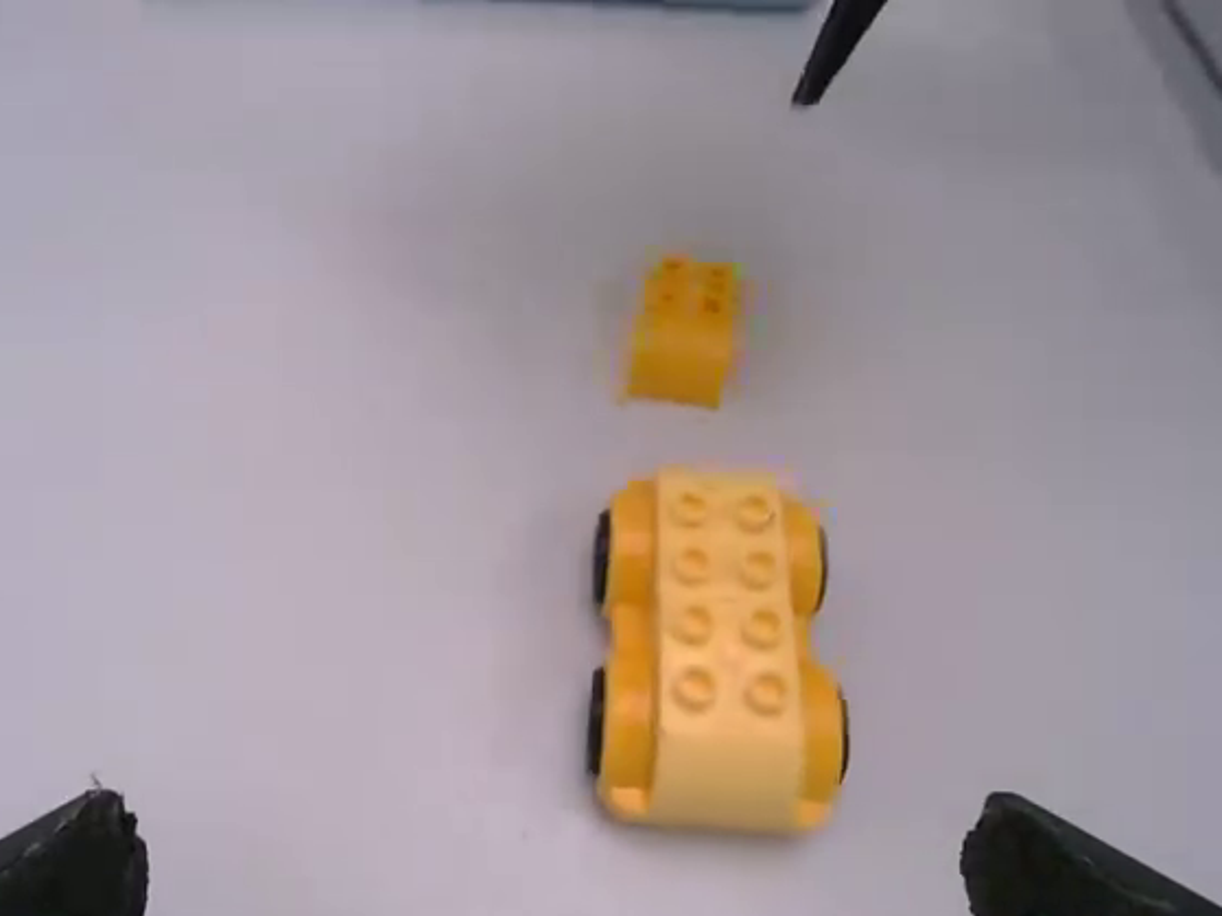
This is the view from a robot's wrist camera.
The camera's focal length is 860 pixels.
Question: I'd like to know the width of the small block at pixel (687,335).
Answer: approximately 3.3 centimeters

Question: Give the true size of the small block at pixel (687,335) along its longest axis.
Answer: approximately 5.0 centimeters

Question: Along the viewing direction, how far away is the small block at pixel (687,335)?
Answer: approximately 27.7 centimeters

